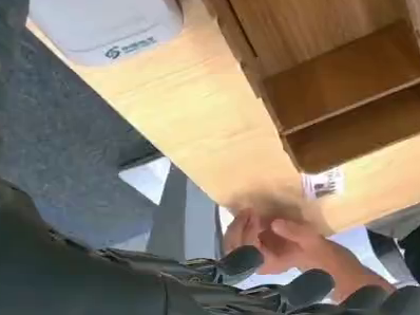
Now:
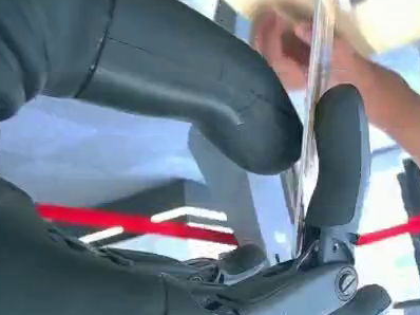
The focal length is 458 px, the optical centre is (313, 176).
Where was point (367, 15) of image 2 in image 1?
[329, 203]
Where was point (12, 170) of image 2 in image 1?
out of view
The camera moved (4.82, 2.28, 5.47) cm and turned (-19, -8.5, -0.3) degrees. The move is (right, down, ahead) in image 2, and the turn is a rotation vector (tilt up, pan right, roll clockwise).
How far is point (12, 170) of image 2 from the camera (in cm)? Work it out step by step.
Same point in image 1: out of view, so can't triangulate
Estimated depth ≈ 287.6 cm
